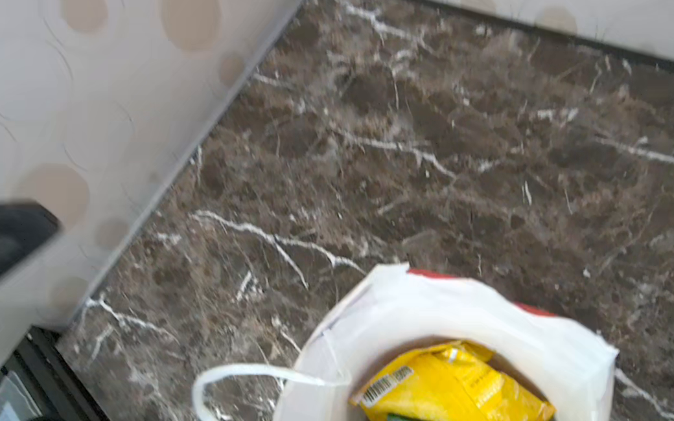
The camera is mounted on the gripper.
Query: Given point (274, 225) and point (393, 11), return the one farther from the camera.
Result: Point (393, 11)
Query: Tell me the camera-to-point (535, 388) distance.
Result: ~35.3 cm
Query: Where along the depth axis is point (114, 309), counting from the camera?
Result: ~63.6 cm
